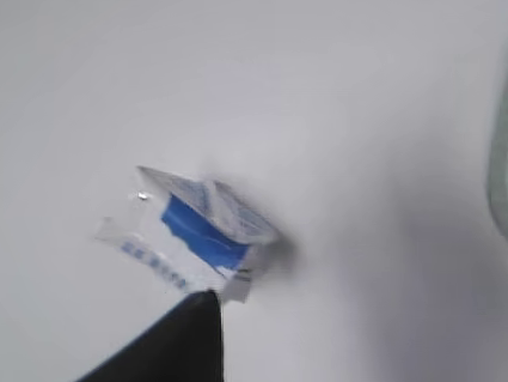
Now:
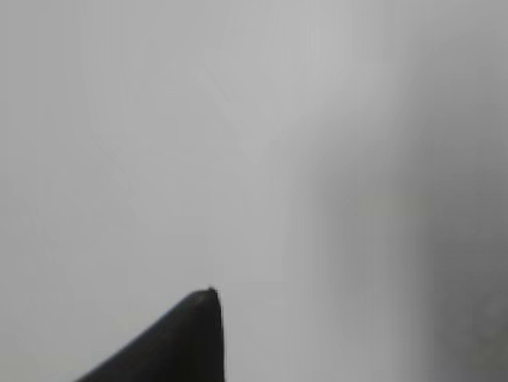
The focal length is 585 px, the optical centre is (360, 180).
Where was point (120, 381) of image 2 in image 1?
on the gripper
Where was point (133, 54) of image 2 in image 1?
out of view
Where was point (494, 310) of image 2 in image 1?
out of view
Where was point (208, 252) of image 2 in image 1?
out of view
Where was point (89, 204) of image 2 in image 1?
out of view
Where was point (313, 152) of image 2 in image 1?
out of view
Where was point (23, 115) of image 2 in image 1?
out of view
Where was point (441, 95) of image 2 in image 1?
out of view
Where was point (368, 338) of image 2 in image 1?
out of view
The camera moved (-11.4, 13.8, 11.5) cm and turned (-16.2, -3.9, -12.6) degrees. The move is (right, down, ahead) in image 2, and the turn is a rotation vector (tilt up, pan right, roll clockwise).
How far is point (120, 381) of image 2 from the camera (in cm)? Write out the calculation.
In image 1: it moves with the camera, so can't triangulate
Estimated depth ≈ 8.4 cm
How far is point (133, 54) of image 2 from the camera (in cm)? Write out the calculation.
In image 1: out of view, so can't triangulate
Estimated depth ≈ 28.1 cm
